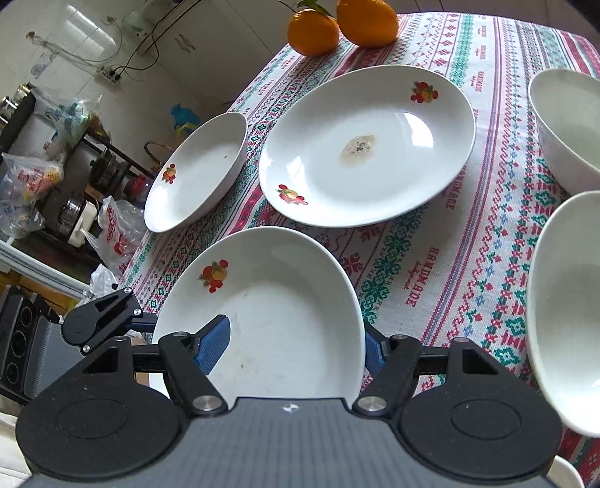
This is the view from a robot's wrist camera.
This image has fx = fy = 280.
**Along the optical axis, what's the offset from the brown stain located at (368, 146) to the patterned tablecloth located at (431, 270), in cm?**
-6.6 cm

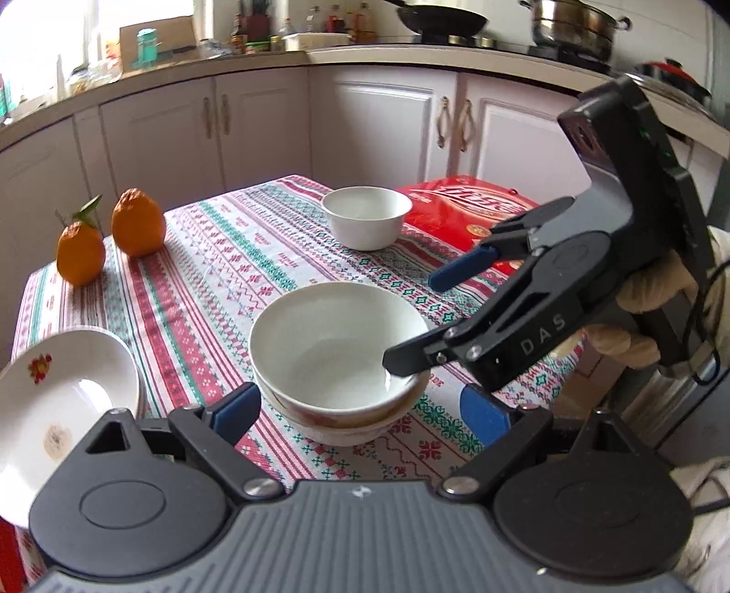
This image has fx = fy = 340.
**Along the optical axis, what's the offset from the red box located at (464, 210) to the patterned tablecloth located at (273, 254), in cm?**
-15.2 cm

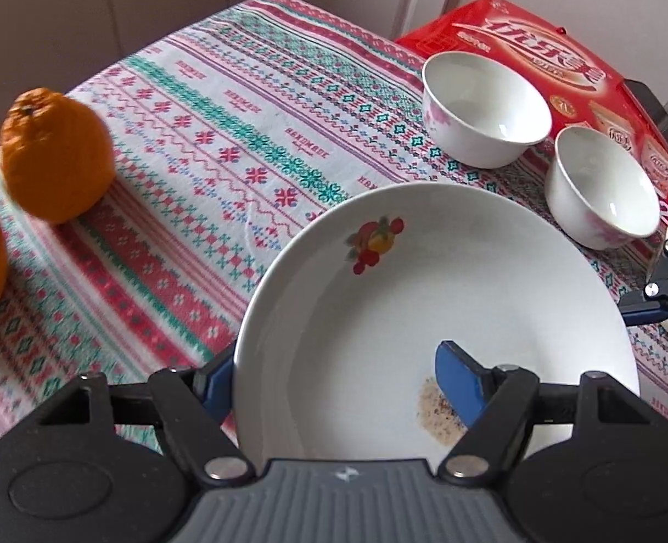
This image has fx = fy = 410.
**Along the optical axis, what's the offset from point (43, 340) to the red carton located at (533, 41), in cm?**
26.3 cm

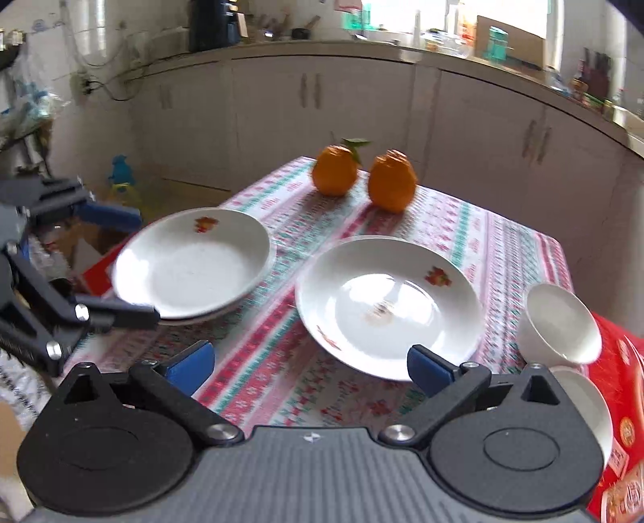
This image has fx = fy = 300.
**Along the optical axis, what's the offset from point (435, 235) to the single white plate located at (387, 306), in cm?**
-10.6 cm

